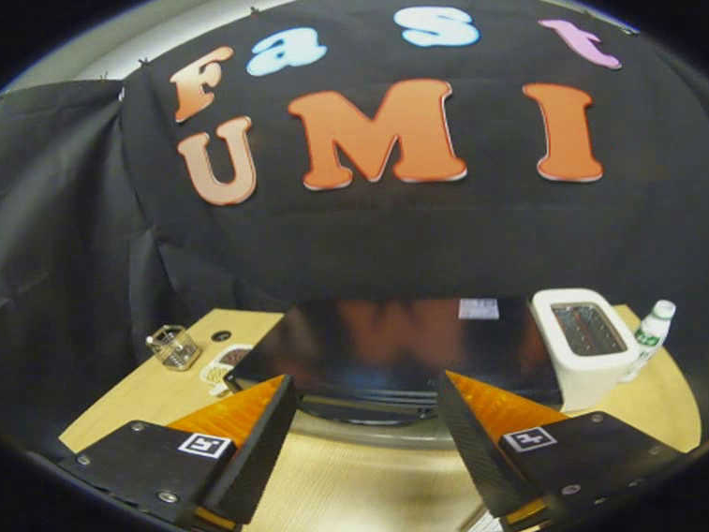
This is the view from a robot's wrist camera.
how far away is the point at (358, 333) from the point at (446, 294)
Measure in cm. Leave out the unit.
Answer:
28.9
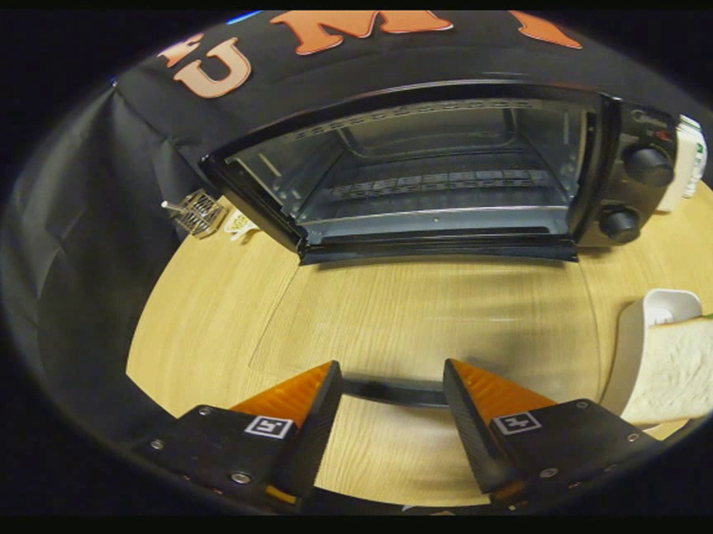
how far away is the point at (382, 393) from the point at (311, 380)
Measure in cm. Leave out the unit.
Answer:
8.6
